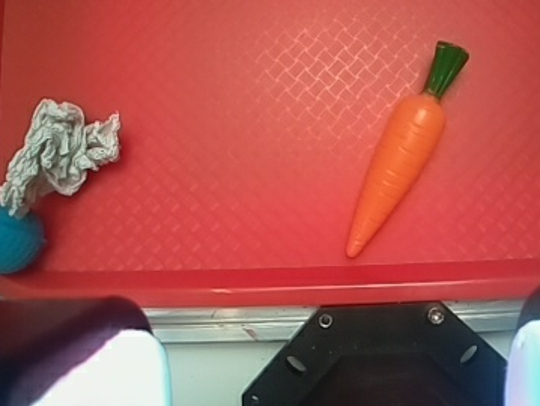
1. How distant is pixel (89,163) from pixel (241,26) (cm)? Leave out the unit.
12.0
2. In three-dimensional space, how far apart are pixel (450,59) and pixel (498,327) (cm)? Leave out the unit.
15.8
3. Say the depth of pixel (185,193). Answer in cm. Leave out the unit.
29.6
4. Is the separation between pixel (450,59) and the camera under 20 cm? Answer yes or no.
No.
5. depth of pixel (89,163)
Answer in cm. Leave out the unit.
29.3
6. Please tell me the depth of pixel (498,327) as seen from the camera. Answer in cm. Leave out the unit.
28.3
